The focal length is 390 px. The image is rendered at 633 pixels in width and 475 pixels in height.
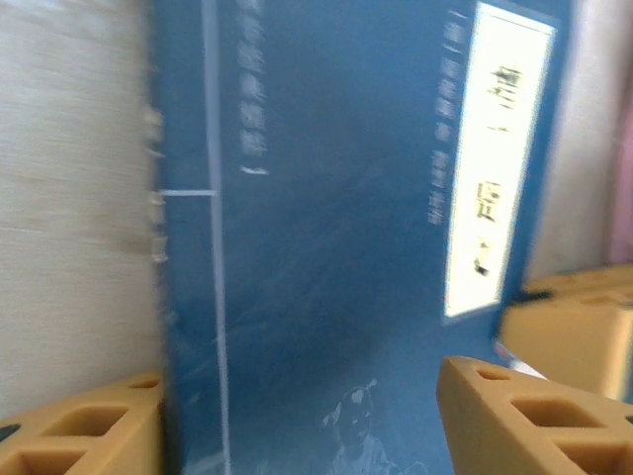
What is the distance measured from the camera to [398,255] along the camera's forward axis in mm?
105

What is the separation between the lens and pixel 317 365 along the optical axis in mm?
94

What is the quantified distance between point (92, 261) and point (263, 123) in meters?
0.046

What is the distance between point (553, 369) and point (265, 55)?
130 mm

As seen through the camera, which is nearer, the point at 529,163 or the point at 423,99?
the point at 423,99

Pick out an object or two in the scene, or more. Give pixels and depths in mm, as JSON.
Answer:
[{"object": "beige worktop", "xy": [69, 198], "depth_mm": 77}, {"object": "blue book", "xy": [336, 247], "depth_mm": 92}]

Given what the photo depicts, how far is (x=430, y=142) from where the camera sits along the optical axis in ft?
0.351

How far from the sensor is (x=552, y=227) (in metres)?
0.169

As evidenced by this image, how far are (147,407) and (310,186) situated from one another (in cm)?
5.4

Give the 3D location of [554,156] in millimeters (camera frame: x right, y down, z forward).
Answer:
(102, -33, 161)

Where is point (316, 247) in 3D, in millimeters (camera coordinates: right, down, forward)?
(1, 3, 89)

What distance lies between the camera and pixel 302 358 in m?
0.091

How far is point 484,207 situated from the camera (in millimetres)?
125

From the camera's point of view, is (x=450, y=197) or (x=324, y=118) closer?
(x=324, y=118)

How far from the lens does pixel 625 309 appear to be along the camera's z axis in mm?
115

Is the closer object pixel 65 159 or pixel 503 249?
pixel 65 159

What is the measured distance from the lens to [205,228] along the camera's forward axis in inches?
2.80

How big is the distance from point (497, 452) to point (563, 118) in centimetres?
14.8
